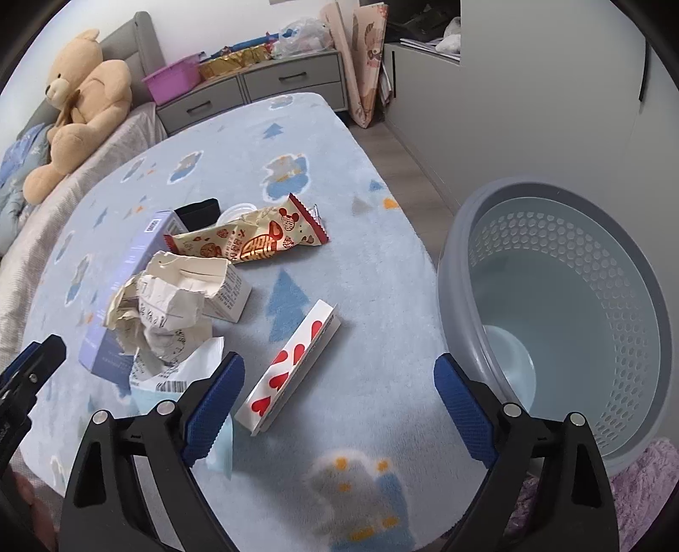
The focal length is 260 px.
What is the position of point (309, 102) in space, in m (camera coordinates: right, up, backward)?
(-0.057, 0.334, -0.391)

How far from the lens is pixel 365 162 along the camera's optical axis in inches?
9.99

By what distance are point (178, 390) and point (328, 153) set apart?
271mm

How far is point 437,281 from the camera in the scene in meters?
0.158

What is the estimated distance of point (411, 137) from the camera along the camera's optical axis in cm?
96.2

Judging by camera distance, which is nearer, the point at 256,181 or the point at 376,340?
the point at 376,340

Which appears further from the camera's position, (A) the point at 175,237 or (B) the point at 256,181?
(B) the point at 256,181

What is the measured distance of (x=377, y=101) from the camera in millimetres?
1137

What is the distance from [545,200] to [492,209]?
0.261 ft

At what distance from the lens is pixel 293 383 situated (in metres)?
0.141

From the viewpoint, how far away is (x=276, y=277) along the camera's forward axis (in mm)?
186

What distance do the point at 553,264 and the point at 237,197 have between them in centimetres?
37.4

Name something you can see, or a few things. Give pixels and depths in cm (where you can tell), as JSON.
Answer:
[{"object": "basket", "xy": [594, 297]}, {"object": "heart-print box", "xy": [293, 367], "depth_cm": 13.3}]

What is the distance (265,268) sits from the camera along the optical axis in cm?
19.1

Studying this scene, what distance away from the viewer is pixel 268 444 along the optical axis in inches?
4.91

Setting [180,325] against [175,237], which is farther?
[175,237]

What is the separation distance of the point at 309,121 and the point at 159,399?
385 mm

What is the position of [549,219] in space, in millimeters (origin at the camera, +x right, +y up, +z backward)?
(225, 70, -207)
